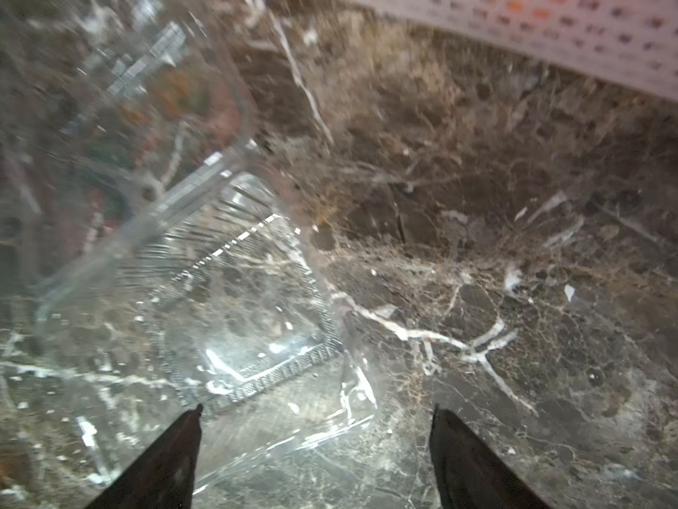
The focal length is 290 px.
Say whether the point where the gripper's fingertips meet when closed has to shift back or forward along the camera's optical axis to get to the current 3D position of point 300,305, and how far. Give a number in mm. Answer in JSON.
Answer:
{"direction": "forward", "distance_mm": 98}

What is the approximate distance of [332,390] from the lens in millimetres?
193

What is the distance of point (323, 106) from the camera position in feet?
0.601

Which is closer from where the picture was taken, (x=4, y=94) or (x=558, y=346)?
(x=558, y=346)

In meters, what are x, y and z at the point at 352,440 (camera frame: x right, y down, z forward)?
(0.008, 0.118, 0.193)

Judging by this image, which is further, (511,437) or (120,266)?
(120,266)

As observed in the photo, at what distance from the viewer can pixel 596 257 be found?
0.173m

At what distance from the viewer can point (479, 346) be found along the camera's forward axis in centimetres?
18.2

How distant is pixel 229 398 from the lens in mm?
200

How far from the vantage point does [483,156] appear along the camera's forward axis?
0.176 meters

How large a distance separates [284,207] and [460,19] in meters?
0.141

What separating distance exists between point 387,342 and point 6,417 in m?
0.338

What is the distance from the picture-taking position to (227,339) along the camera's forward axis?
19.8 centimetres

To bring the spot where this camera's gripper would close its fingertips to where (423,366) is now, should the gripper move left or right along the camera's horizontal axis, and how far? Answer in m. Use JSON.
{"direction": "right", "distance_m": 0.061}

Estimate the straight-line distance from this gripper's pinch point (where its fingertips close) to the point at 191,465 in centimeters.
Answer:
4.0

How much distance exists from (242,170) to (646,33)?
225 millimetres

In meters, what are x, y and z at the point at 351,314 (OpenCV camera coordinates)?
(0.007, 0.037, 0.189)

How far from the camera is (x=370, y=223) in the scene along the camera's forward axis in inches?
7.26

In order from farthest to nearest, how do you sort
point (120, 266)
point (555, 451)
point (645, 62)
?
point (120, 266), point (555, 451), point (645, 62)

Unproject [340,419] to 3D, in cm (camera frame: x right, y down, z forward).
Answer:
(0.0, 10.5, 19.3)

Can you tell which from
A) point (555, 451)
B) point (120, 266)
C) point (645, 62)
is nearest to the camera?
point (645, 62)

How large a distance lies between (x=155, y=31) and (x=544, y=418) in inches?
13.58

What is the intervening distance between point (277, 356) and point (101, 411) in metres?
0.161

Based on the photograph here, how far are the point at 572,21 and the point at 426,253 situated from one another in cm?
13.3

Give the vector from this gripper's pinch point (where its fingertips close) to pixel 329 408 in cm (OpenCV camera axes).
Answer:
(0.1, 4.5, 10.0)

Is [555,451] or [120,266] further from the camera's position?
[120,266]

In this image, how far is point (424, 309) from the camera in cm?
18.4
